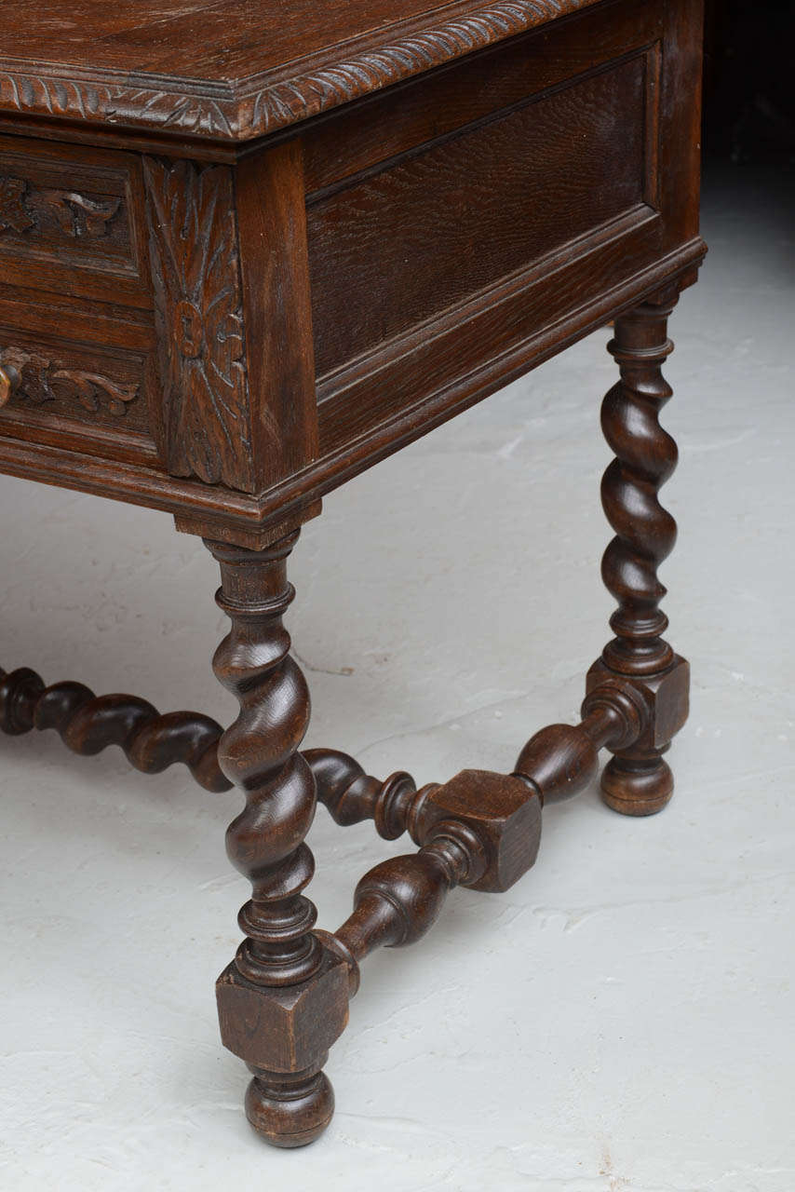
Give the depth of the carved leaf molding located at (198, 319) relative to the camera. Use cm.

200.4 centimeters

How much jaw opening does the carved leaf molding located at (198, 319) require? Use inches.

2.4 inches

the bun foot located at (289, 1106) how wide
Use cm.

7.4 centimeters

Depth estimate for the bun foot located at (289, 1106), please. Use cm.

231.5 centimeters

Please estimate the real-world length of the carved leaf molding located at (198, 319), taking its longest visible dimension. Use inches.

9.3 inches

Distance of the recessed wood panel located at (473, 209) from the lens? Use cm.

223.3 centimeters

